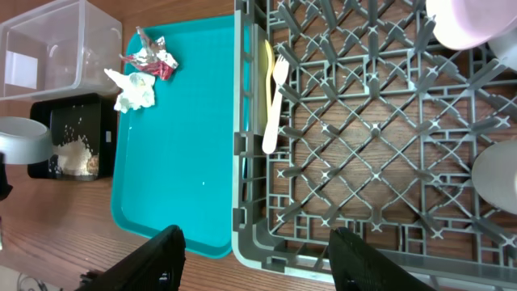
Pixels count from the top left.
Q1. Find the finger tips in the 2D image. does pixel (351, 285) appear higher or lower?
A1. Pixel (351, 285) is lower in the 2D image.

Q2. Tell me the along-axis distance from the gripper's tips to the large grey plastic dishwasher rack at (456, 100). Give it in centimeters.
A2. 23.3 cm in the pointing direction.

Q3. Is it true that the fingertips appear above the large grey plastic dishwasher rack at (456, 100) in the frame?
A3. No.

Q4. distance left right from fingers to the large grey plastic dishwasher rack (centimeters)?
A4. Something like 23.8 cm right.

